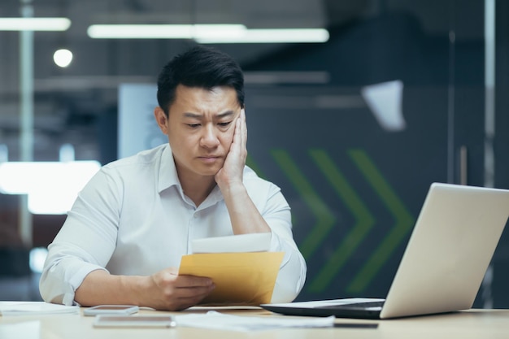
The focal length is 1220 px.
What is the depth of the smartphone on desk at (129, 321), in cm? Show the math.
Endpoints: (93, 321), (174, 321)
Actual size: about 12.2 cm
Size in pixels = 174 - 93 = 81 px
Depth = focal length * actual size / size in pixels = 1220 * 12.2 / 81 = 183.8 cm
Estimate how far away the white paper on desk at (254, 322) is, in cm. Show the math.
Endpoints: (174, 318), (332, 325)
Actual size: about 23.5 cm
Size in pixels = sqrt((332 - 174)^2 + (325 - 318)^2) = 158 px
Depth = focal length * actual size / size in pixels = 1220 * 23.5 / 158 = 181.5 cm
